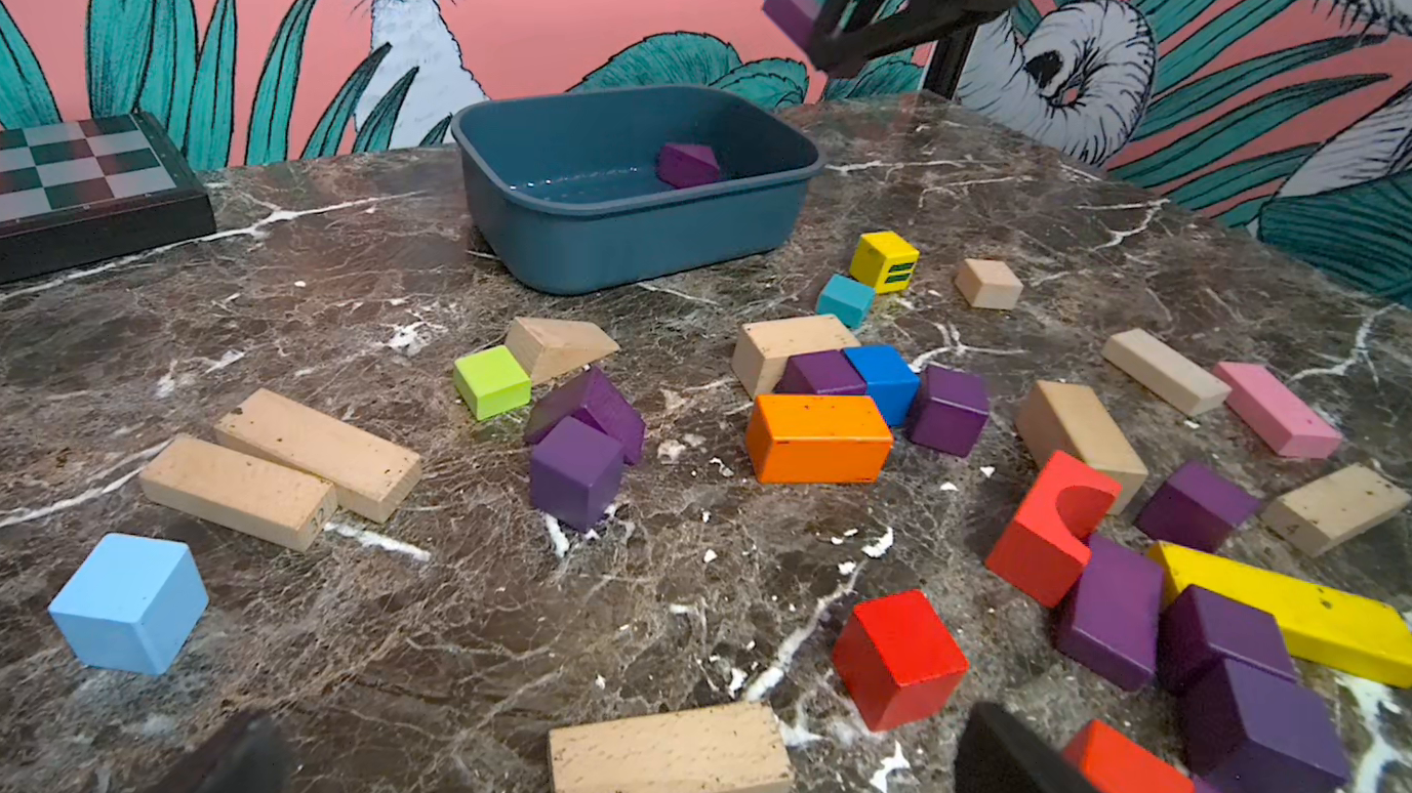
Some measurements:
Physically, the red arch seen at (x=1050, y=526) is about 6.2 centimeters in length.
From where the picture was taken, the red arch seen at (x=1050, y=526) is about 28.3 centimeters away.
